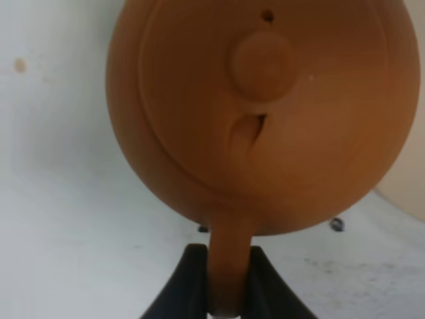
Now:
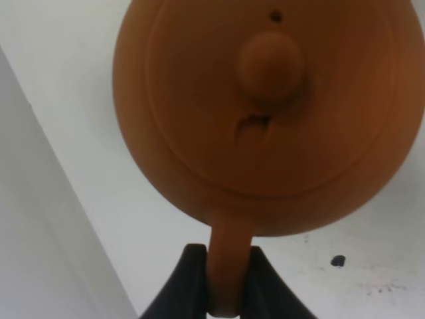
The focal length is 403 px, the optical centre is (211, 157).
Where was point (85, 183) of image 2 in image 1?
out of view
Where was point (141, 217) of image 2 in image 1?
[11, 158]
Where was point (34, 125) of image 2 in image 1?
out of view
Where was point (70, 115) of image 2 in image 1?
out of view
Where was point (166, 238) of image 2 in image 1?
[36, 184]
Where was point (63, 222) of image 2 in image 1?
out of view
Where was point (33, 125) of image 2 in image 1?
out of view
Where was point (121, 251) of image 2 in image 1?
out of view
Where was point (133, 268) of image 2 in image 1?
out of view
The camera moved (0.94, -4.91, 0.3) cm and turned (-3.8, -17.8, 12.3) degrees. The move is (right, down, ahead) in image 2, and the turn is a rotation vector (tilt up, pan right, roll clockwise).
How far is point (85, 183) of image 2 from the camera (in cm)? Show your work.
Match in image 1: out of view, so can't triangulate
Depth ≈ 37.0 cm
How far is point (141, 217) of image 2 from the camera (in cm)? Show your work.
Match in image 1: (11, 158)
Lens distortion: small
With the camera's turn undone = (11, 158) rotated by (3.8, 17.8, -12.3) degrees = (151, 158)
Shift in y = 158 - 217 = -59 px
Pixels from centre = 158 - 157 = 1 px
Depth = (focal length · move down - pixels from centre · move ahead) / shift = (403 · (-4.91) - 1 · 0.3) / (-59) = (-1978.73 - 0.3) / (-59) = -1979.03 / (-59) = 33.5 cm
